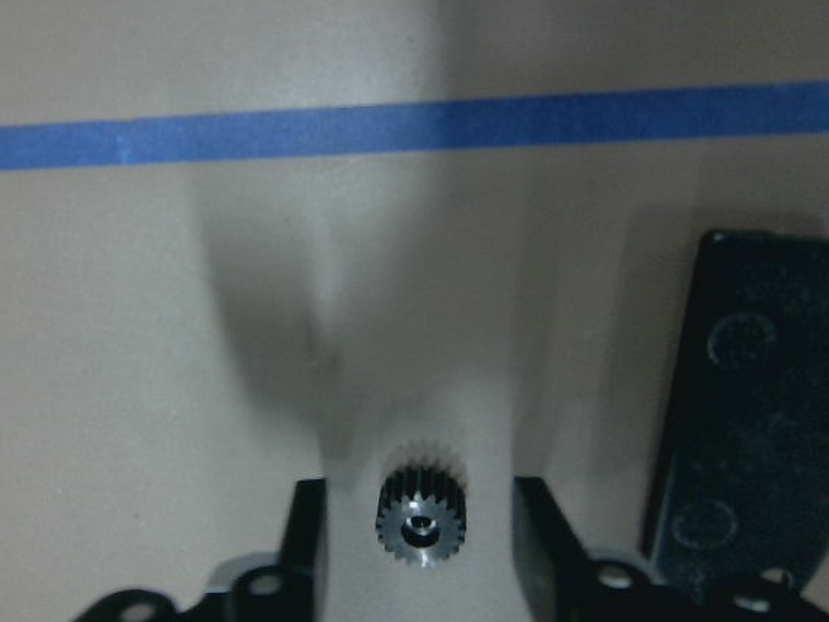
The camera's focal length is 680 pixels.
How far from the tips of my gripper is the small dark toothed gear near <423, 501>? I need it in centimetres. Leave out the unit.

0.4

